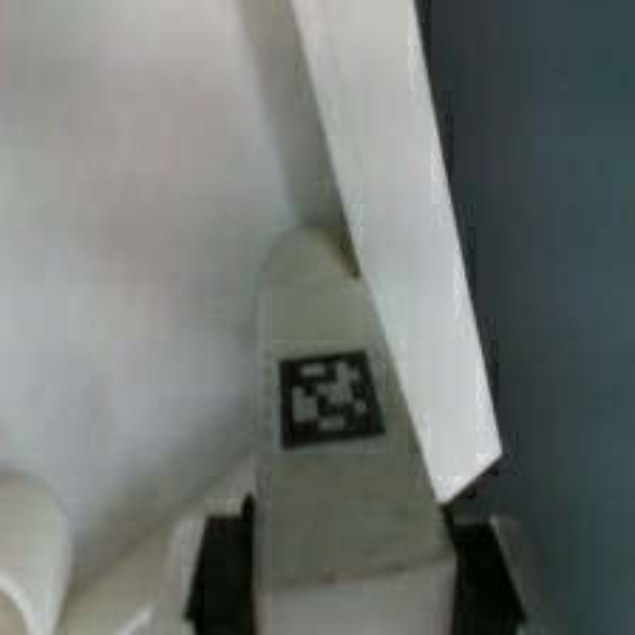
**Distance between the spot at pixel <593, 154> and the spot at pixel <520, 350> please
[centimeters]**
4.6

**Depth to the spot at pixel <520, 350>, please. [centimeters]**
17.1

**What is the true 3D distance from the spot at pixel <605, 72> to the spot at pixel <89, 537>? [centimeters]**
20.6

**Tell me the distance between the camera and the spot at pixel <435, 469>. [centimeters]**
14.4

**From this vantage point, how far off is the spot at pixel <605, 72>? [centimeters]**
15.0

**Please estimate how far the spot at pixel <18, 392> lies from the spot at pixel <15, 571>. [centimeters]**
3.4

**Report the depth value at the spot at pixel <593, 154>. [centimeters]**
15.6

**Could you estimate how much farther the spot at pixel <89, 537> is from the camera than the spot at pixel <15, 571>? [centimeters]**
2.3

